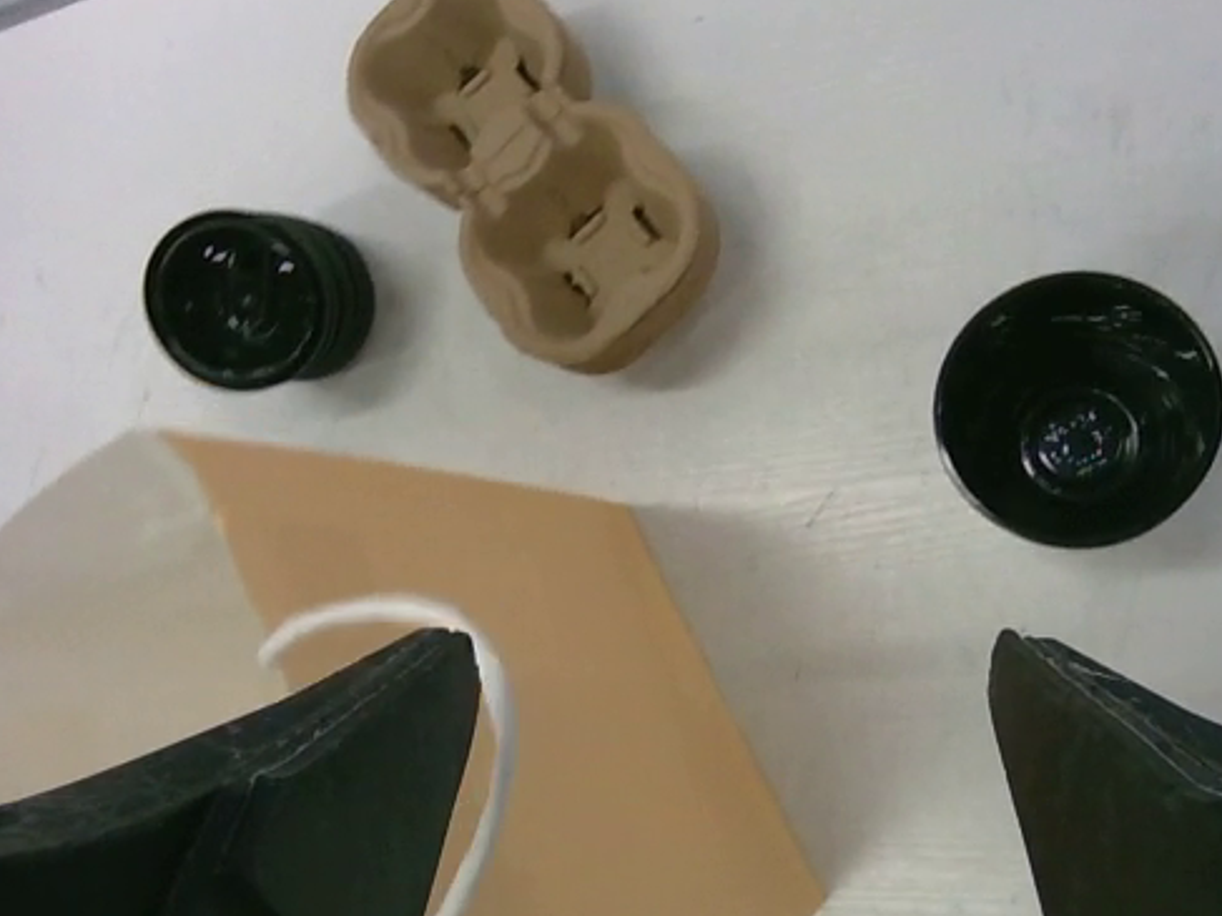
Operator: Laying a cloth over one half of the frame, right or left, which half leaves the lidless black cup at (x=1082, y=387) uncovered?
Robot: Left.
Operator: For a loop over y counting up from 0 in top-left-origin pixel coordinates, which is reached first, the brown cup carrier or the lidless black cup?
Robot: The brown cup carrier.
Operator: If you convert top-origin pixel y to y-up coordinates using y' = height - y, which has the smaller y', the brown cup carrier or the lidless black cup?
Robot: The lidless black cup.
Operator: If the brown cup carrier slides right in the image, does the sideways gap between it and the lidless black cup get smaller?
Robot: Yes.
